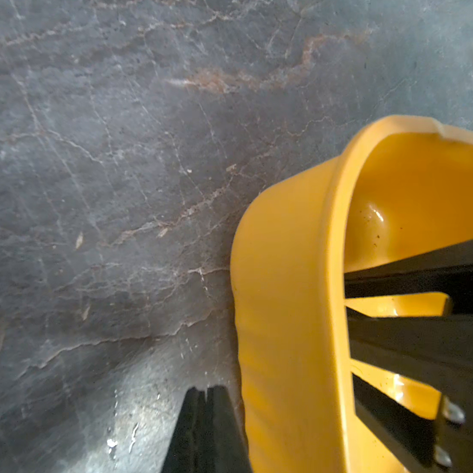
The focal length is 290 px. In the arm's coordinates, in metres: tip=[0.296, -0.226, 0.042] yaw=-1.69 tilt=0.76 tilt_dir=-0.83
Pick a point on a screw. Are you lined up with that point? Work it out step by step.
Screw: pixel (440, 455)
Spot straight below the gripper: (164, 377)
Error right in the image ≈ 0.078 m
Error up in the image ≈ -0.021 m
Image right, in the arm's axes = (cos(yaw), sin(yaw)) = (cos(-1.69), sin(-1.69)) = (-0.119, -0.993)
Image up, in the arm's axes = (-sin(yaw), cos(yaw)) = (0.993, -0.119)
Move = error right × image right + error up × image up = 0.078 × (-0.119, -0.993) + (-0.021) × (0.993, -0.119) = (-0.030, -0.075) m
Goal = tip + move = (0.296, -0.226) + (-0.030, -0.075) = (0.266, -0.301) m
Distance to move = √((-0.030)² + (-0.075)²) = 0.081 m
Lined up (within 0.02 m)? 0.081 ≥ 0.02, so no
